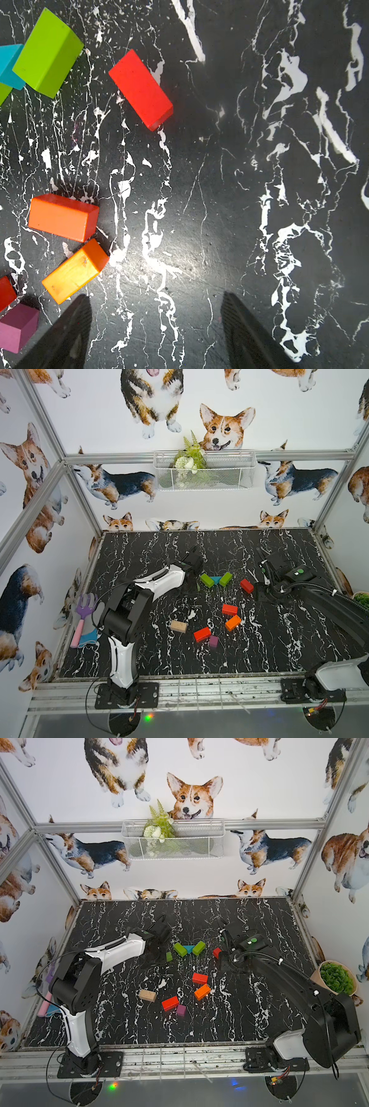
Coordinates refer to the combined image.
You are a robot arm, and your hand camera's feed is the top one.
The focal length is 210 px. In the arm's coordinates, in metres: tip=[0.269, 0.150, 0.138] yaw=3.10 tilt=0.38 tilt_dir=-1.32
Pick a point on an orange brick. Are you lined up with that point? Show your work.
Orange brick: at (75, 272)
Going straight down, the gripper lands at: (174, 224)
Error right in the image ≈ -0.097 m
Error up in the image ≈ -0.042 m
Image right, in the arm's axes = (cos(yaw), sin(yaw)) = (cos(3.10), sin(3.10)) = (-0.999, 0.042)
Image up, in the arm's axes = (-sin(yaw), cos(yaw)) = (-0.042, -0.999)
Move = error right · image right + error up · image up = -0.097 · (-0.999, 0.042) + (-0.042) · (-0.042, -0.999) = (0.099, 0.038) m
New position = tip + move = (0.269, 0.150) + (0.099, 0.038) = (0.368, 0.188) m
Length of the move = √(0.099² + 0.038²) = 0.106 m
Lined up (within 0.02 m)? 0.106 ≥ 0.02, so no
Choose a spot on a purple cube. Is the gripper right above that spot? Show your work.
Purple cube: at (16, 327)
Going straight down, the gripper lands at: (174, 224)
Error right in the image ≈ -0.169 m
Error up in the image ≈ -0.108 m
Image right, in the arm's axes = (cos(yaw), sin(yaw)) = (cos(3.10), sin(3.10)) = (-0.999, 0.042)
Image up, in the arm's axes = (-sin(yaw), cos(yaw)) = (-0.042, -0.999)
Move = error right · image right + error up · image up = -0.169 · (-0.999, 0.042) + (-0.108) · (-0.042, -0.999) = (0.173, 0.101) m
New position = tip + move = (0.269, 0.150) + (0.173, 0.101) = (0.442, 0.251) m
Length of the move = √(0.173² + 0.101²) = 0.200 m
Lined up (within 0.02 m)? 0.200 ≥ 0.02, so no
